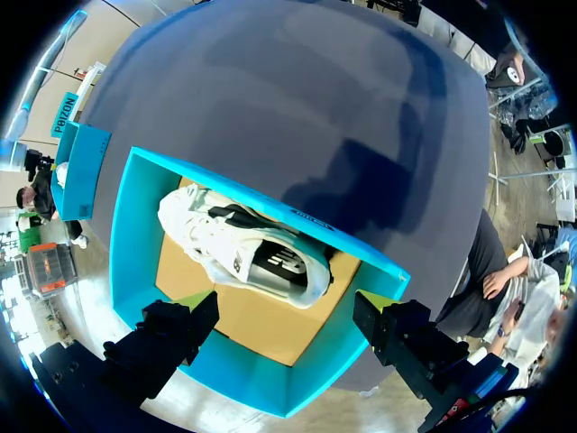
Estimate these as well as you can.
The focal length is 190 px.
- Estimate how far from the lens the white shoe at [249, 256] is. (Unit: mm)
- 200 millimetres.
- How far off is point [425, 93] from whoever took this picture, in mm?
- 249 millimetres.
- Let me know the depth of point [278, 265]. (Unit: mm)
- 263 millimetres.
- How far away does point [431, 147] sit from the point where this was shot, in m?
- 0.260 metres.
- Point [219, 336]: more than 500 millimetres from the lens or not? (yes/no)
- No.
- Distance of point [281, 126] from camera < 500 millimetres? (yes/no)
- Yes.
